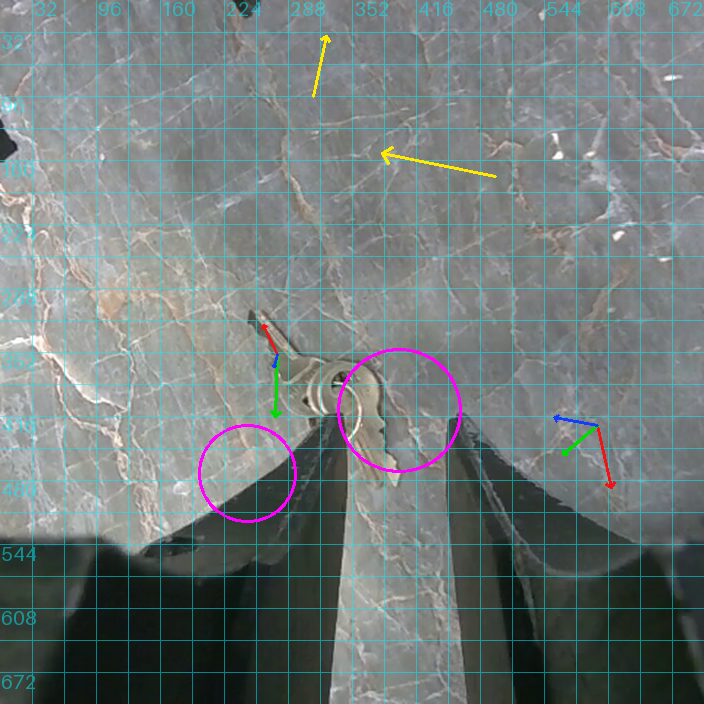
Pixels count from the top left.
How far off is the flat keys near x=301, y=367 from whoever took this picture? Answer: The flat keys near x=301, y=367 appears at a camera distance of 20.0 cm.
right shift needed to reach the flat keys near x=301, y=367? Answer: No
